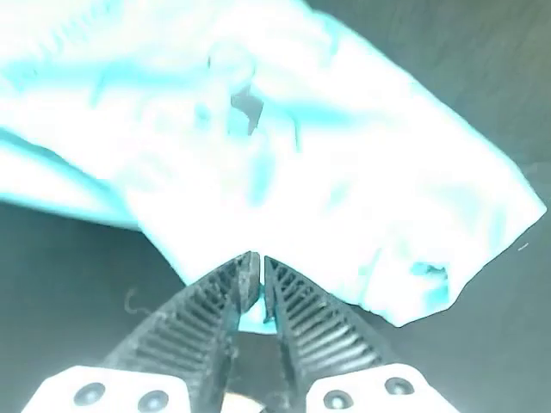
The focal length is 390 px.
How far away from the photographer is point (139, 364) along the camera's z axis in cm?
8.4

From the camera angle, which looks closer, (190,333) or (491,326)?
(190,333)

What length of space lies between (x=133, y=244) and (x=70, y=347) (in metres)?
0.087

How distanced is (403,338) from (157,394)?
237mm

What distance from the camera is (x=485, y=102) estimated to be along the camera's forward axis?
0.256 meters

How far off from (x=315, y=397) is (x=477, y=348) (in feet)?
0.820

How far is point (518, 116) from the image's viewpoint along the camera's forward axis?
0.258 m

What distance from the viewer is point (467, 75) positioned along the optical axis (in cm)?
25.3

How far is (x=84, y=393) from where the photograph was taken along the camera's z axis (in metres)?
0.073

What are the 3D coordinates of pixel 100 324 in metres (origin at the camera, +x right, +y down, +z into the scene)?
(-0.129, 0.082, 0.272)

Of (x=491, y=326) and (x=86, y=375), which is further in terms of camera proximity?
(x=491, y=326)

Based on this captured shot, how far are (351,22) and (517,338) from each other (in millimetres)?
247

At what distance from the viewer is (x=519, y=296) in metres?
0.274

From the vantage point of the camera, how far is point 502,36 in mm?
251

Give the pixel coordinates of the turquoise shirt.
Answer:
(284,146)

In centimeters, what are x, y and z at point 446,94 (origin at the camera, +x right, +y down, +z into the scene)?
(10.5, -7.3, 25.4)

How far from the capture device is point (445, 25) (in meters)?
0.248
